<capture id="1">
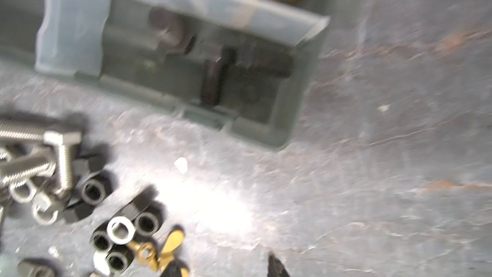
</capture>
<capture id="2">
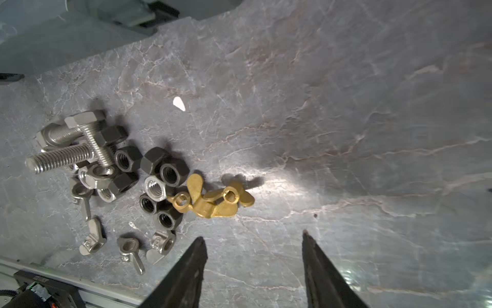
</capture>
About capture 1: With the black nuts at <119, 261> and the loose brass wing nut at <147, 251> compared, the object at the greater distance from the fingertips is the black nuts.
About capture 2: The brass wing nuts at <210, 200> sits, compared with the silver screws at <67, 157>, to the right in the photo.
